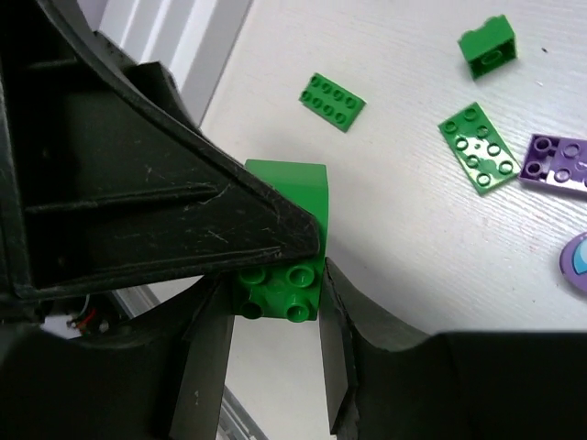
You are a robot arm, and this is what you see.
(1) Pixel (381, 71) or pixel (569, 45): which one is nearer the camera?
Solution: pixel (569, 45)
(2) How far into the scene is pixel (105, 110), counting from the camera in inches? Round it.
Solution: 4
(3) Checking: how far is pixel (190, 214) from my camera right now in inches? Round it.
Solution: 4
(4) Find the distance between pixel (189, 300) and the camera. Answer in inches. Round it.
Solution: 4
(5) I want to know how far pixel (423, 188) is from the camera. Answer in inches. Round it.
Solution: 11
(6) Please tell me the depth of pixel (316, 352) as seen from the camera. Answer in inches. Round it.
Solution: 13
